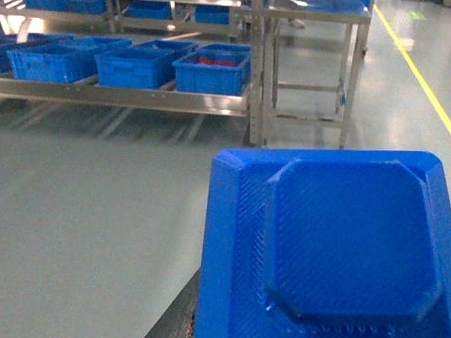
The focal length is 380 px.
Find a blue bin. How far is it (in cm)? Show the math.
Location: (213, 72)
Endpoints: (174, 69), (249, 74)
Size in pixels = √((249 − 174)² + (74 − 69)²) = 75 px
Actual size ≈ 41.9 cm
Depth = focal length × actual size / size in pixels = 380 × 41.9 / 75 = 212.3 cm
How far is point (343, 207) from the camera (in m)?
0.065
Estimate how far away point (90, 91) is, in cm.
202.6
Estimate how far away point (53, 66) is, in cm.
198.2
